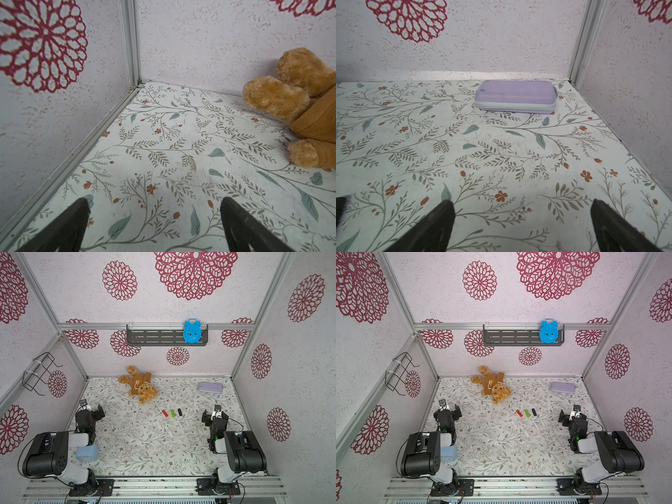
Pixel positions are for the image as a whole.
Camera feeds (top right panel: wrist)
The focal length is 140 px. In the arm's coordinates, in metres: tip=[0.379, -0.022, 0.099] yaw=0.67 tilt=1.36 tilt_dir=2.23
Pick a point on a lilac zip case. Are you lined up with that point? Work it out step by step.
Lilac zip case: pixel (514, 97)
Going straight down, the gripper lands at: (519, 251)
Offset right in the image ≈ -0.017 m
Offset up in the image ≈ 0.242 m
Image right, in the arm's axes = (cos(yaw), sin(yaw)) = (cos(0.67), sin(0.67)) = (0.784, 0.621)
Image up, in the arm's axes = (-sin(yaw), cos(yaw)) = (-0.621, 0.784)
Move = offset right * image right + offset up * image up = -0.017 * (0.784, 0.621) + 0.242 * (-0.621, 0.784) = (-0.164, 0.179) m
Goal = tip + move = (0.379, -0.022) + (-0.164, 0.179) = (0.215, 0.157) m
Length of the move = sqrt((-0.164)^2 + 0.179^2) = 0.243 m
Lined up (within 0.02 m)? 0.243 >= 0.02, so no
